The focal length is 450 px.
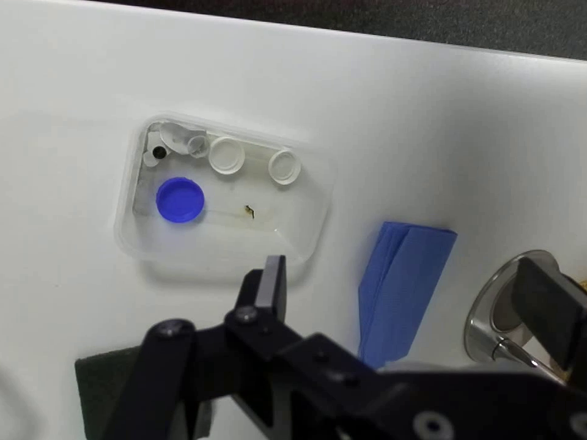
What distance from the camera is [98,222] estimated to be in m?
0.377

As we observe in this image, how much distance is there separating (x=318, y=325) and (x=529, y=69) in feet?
1.275

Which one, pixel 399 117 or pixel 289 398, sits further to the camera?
pixel 399 117

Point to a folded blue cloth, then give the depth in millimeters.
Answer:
(404, 293), 535 millimeters

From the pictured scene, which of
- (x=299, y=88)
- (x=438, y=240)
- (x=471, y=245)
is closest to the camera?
(x=299, y=88)

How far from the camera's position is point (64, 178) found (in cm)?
35.5

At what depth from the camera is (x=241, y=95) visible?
38.5 centimetres

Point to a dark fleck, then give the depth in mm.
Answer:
(249, 211), 428 mm

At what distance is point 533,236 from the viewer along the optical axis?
0.622 metres

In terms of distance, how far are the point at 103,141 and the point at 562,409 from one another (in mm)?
352

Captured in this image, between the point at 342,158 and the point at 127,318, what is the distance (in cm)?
25.2

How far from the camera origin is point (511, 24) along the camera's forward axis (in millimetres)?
1560

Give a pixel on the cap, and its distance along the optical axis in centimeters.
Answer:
[180,200], 39.0 centimeters

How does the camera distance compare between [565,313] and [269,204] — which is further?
[269,204]

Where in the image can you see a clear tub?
(297, 210)

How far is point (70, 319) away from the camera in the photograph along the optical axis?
0.397 metres

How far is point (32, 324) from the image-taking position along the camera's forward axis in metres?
0.386

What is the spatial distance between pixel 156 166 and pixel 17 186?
0.322 feet

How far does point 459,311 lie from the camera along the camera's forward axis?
613mm

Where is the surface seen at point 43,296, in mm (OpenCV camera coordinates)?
(-203, 62, 380)

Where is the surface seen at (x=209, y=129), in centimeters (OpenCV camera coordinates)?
(-7.0, -7.6, 37.9)
